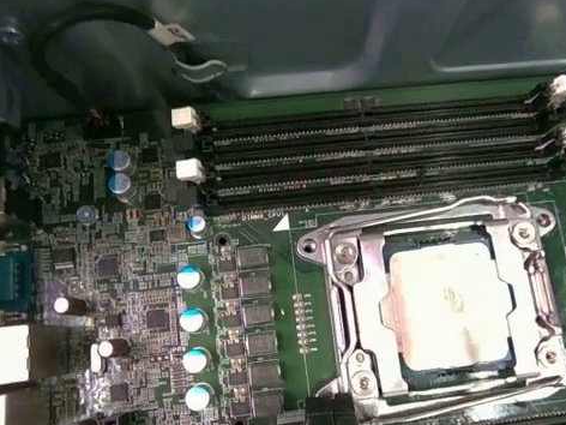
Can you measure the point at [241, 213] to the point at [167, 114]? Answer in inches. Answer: 2.0in
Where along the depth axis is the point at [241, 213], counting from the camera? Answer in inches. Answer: 7.2in
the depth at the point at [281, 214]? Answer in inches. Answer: 7.2in
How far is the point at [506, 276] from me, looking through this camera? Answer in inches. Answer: 6.8in
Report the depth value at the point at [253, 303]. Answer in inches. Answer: 6.7in
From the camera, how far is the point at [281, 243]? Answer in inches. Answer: 7.1in
